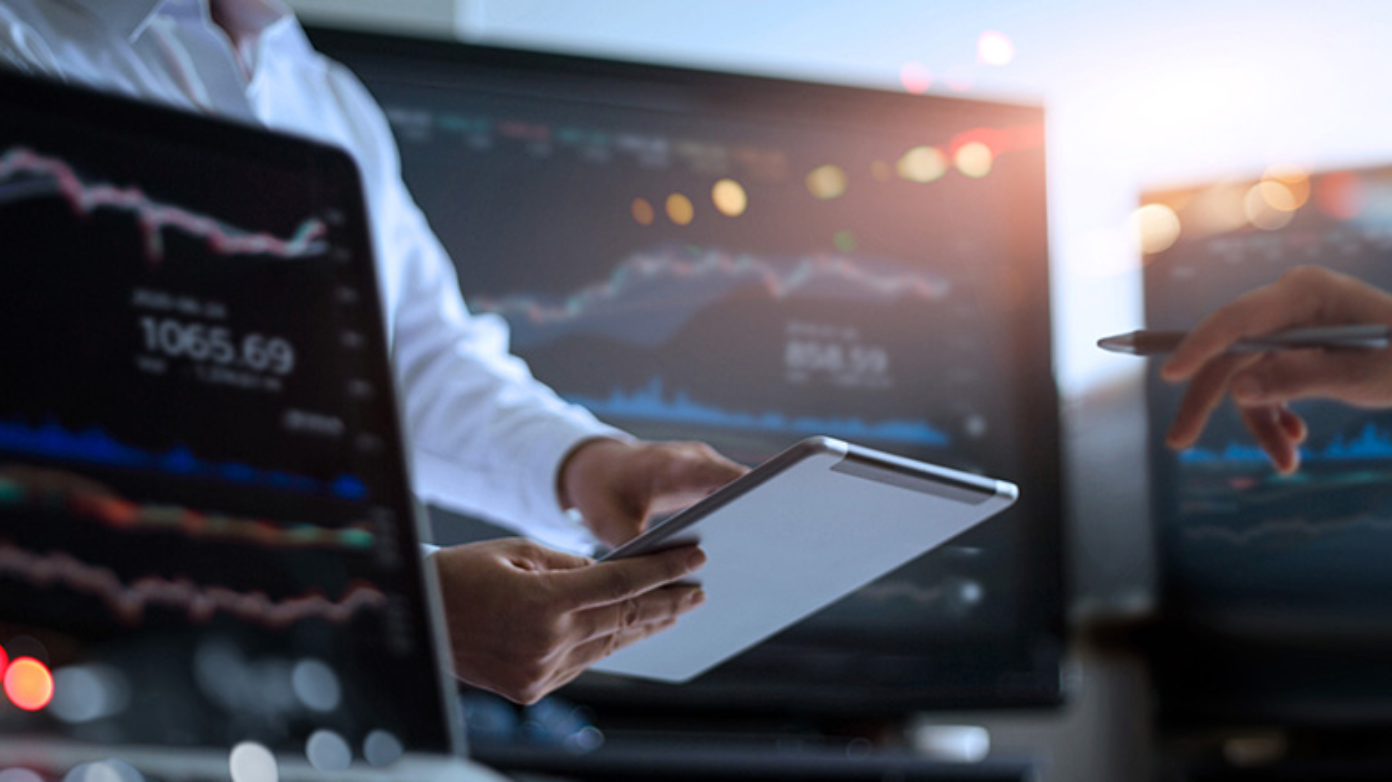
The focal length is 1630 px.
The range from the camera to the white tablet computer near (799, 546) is 85.8 cm.
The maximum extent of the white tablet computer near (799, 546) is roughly 24.0 cm.
